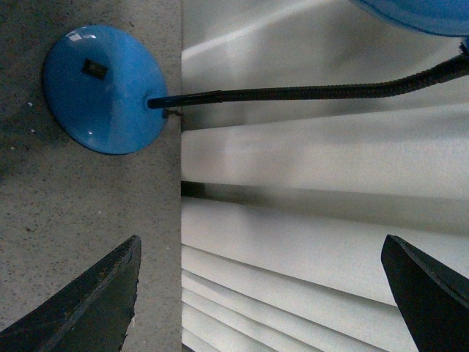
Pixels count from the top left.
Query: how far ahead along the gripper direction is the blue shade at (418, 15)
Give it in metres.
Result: 0.050 m
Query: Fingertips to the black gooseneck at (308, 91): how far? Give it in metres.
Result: 0.151 m
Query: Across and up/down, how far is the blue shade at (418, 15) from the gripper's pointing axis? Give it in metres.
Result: right by 0.061 m, up by 0.069 m
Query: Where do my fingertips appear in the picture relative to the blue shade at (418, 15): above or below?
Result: below
